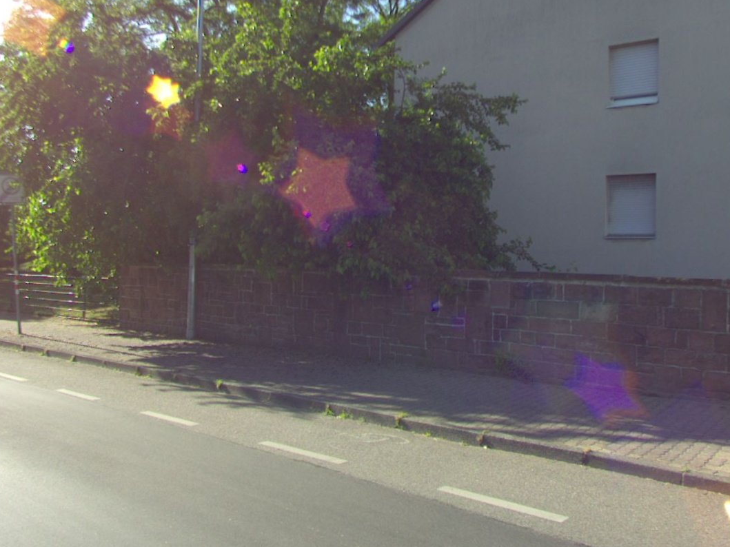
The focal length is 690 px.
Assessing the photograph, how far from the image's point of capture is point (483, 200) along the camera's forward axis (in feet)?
34.8

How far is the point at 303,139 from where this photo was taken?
11.8 metres

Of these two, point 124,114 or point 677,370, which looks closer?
point 677,370

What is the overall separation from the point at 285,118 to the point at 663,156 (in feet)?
25.7

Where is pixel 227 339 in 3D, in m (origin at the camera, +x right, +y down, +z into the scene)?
(-2.58, 1.20, 12.94)

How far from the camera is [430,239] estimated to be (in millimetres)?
11279

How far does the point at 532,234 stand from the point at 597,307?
309 inches

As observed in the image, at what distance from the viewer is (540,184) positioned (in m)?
15.8

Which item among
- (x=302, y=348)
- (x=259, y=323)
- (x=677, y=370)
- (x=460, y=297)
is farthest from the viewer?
(x=259, y=323)

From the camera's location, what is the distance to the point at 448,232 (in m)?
11.0

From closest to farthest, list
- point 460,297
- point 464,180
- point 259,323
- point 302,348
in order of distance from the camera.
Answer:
point 460,297, point 464,180, point 302,348, point 259,323

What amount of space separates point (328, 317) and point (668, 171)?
313 inches

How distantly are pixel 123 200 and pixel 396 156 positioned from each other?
5408mm

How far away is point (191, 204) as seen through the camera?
38.6ft

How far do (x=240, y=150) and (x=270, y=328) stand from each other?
3568 mm

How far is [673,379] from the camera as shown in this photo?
7.68m

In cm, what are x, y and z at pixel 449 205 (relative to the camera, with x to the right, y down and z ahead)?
(154, -120, 1239)

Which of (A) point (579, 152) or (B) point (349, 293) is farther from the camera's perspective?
(A) point (579, 152)

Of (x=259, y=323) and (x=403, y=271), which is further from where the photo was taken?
(x=259, y=323)

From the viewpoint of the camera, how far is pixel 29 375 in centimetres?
1028

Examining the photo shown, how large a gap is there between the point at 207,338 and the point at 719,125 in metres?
10.9

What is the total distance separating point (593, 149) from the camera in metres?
15.1

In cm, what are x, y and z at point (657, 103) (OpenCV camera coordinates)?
(613, -345, 1423)
